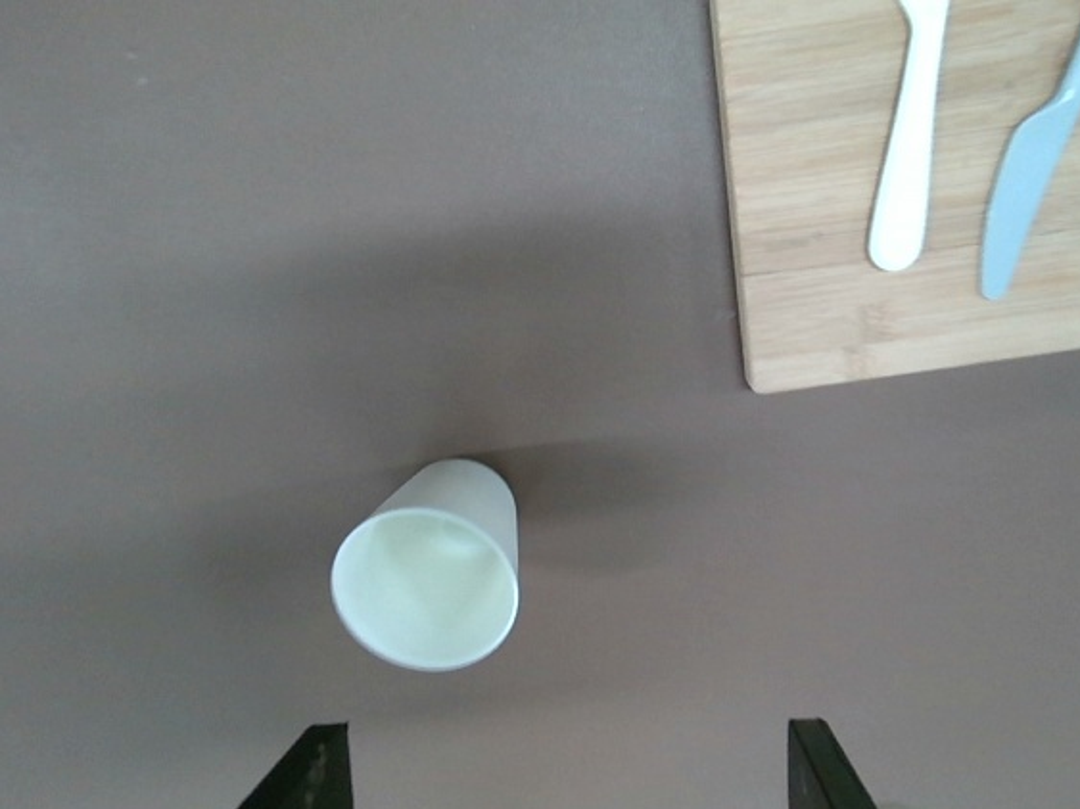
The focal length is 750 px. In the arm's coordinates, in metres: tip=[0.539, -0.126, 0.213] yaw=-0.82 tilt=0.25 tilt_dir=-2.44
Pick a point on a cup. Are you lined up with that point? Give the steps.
Cup: pixel (424, 574)
Where the gripper would land: (595, 427)
Gap right in the image ≈ -0.083 m
Gap up in the image ≈ -0.063 m
Image right, in the arm's axes = (cos(yaw), sin(yaw)) = (cos(-0.82), sin(-0.82)) = (0.682, -0.731)
Image up, in the arm's axes = (-sin(yaw), cos(yaw)) = (0.731, 0.682)
Move = gap right × image right + gap up × image up = -0.083 × (0.682, -0.731) + (-0.063) × (0.731, 0.682) = (-0.103, 0.018) m
New position = tip + move = (0.539, -0.126) + (-0.103, 0.018) = (0.436, -0.108) m
Distance to move = √((-0.103)² + 0.018²) = 0.105 m
Lined up (within 0.02 m)? 0.105 ≥ 0.02, so no
